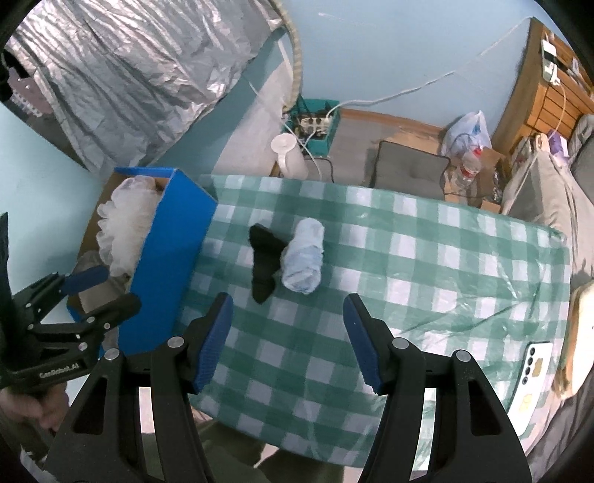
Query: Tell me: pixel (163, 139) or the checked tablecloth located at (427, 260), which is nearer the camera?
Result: the checked tablecloth located at (427, 260)
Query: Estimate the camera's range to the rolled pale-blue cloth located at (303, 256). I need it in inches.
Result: about 9.9 inches
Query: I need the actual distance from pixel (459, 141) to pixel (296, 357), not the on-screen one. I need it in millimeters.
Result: about 1155 millimeters
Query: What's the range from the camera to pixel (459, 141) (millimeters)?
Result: about 794 millimeters
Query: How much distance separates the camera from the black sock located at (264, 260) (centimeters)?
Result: about 28.5 centimeters
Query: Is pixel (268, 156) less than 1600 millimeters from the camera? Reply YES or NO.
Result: YES
